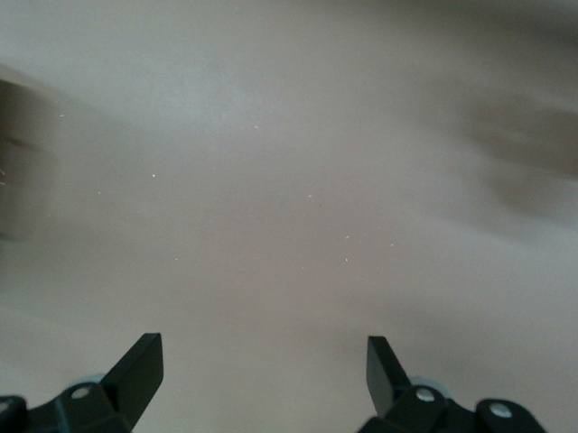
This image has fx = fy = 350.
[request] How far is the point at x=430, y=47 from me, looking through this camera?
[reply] 53.4 centimeters
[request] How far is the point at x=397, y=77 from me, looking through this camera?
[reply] 54.2 centimeters
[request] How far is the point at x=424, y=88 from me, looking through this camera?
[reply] 54.1 centimeters
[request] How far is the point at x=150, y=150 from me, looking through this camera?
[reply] 58.2 centimeters
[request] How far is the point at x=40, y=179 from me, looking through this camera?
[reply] 60.0 centimeters
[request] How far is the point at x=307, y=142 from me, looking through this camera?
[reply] 56.2 centimeters
